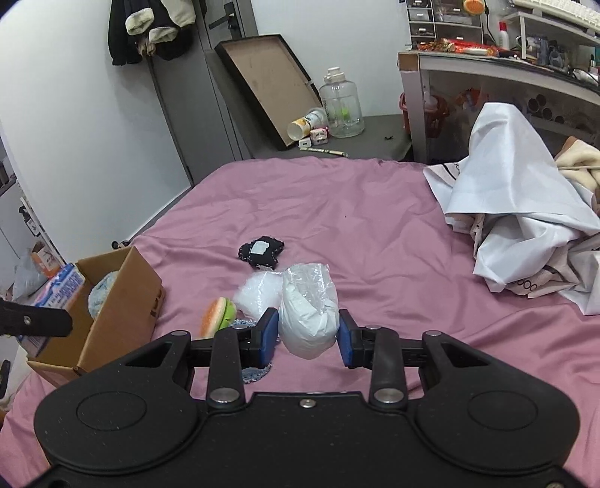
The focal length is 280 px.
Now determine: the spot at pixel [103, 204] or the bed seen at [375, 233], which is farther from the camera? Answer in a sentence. Out of the spot at pixel [103, 204] and the bed seen at [375, 233], the one further from the camera is the spot at pixel [103, 204].
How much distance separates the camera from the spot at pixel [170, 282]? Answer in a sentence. Relative to the camera, the spot at pixel [170, 282] sits at a depth of 40.8 cm.
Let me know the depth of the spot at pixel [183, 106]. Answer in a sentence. The spot at pixel [183, 106] has a depth from the camera of 130.8 cm.
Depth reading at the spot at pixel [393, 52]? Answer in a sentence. In this image, the depth of the spot at pixel [393, 52] is roughly 77.2 cm.
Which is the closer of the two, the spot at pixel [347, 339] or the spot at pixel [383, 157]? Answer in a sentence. Checking the spot at pixel [347, 339] against the spot at pixel [383, 157], the one with less depth is the spot at pixel [347, 339].
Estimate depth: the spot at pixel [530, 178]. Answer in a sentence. The spot at pixel [530, 178] sits 28.0 cm from the camera.
